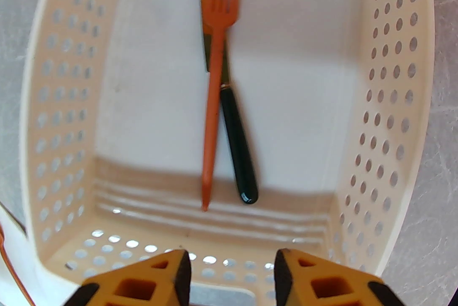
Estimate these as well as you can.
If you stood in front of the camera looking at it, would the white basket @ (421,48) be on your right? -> no
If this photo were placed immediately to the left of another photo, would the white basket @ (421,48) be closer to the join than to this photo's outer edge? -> yes
